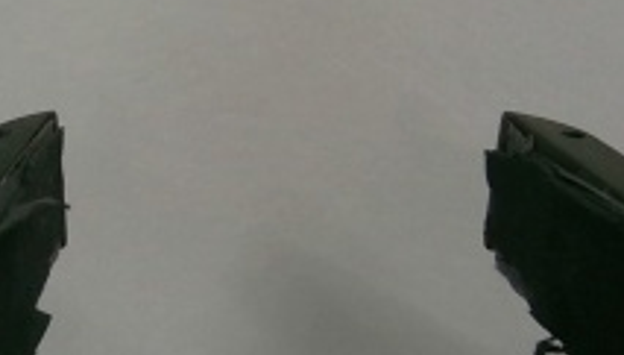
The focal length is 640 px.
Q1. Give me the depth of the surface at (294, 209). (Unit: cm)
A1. 15.9

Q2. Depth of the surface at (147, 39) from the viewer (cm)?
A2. 17.5

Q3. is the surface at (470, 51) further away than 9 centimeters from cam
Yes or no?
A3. Yes

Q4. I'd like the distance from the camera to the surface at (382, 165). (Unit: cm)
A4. 16.7

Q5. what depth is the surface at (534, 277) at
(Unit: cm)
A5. 9.7

